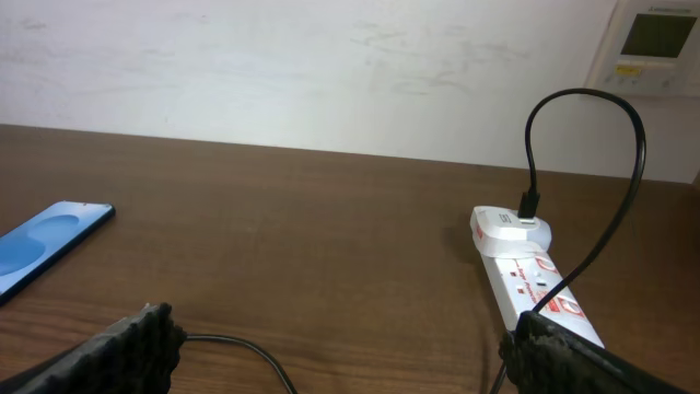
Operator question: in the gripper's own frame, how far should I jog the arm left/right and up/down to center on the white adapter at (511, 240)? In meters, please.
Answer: 0.158 meters to the right and 0.110 meters down.
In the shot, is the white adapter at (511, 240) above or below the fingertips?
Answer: Above.
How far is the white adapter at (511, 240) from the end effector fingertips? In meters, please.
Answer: 0.295 meters.
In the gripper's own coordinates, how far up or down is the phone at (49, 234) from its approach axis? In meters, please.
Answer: 0.120 meters down.
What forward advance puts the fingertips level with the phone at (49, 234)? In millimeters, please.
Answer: 245 millimeters.
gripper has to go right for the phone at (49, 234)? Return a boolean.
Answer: False
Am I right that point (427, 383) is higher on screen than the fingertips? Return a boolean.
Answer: False.
